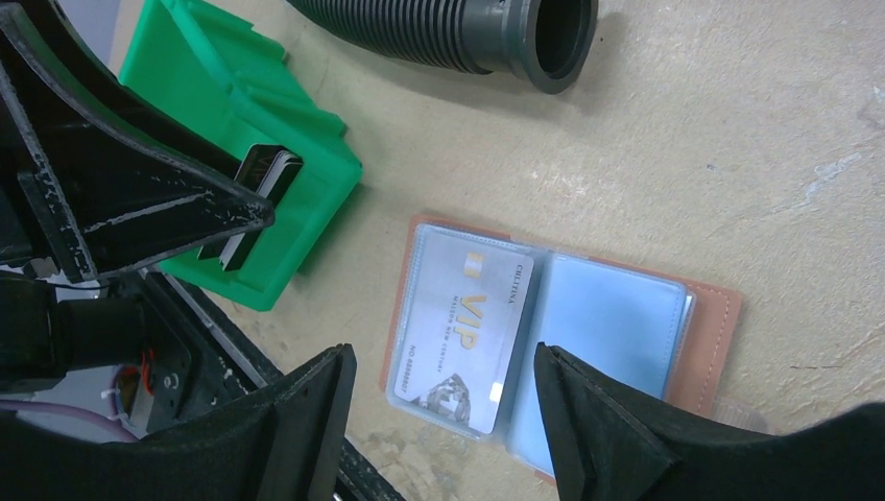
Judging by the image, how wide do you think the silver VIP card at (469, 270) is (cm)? approx. 5.8 cm
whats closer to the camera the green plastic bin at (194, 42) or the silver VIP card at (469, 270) the silver VIP card
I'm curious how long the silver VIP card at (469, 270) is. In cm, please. approx. 8.8 cm
